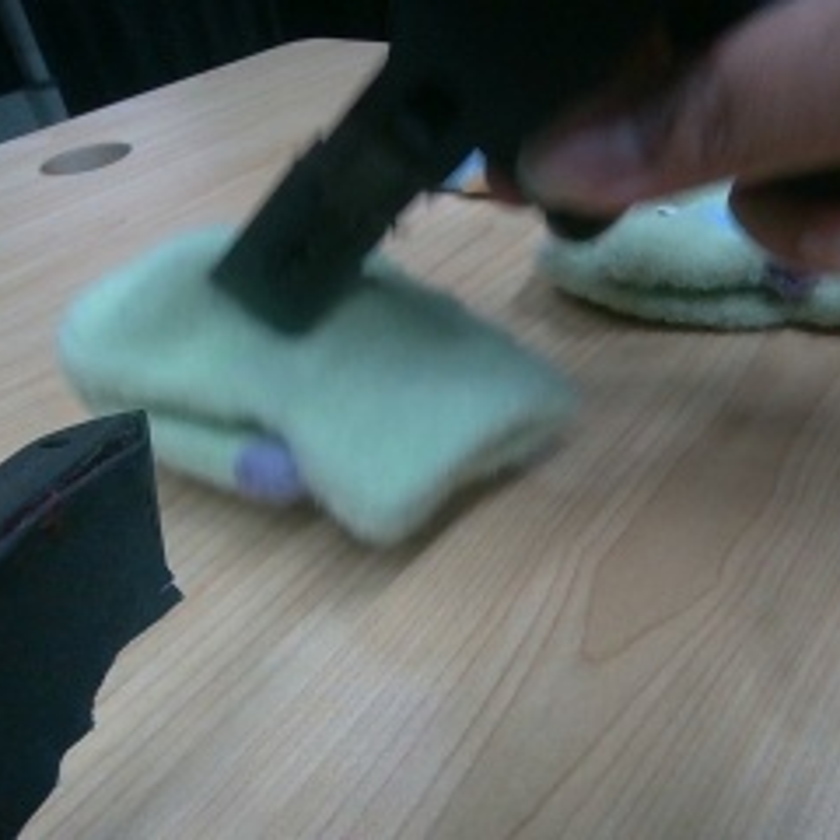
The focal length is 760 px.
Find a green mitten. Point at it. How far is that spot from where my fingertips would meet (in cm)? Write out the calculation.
Where the fingertips would meet: at (516, 471), depth ≈ 11.4 cm
Green mitten: at (365, 411), depth ≈ 16.2 cm
Ahead = object depth - fingertip depth = 16.2 - 11.4 = 4.8 cm
Right of the fingertips ≈ -2.8 cm
Down from the fingertips ≈ -0.9 cm
Distance = √(ahead² + right² + down²) = √(4.8² + (-2.8)² + (-0.9)²) = 5.6 cm
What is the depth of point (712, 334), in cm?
22.8
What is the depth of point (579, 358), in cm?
22.4
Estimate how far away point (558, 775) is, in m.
0.129
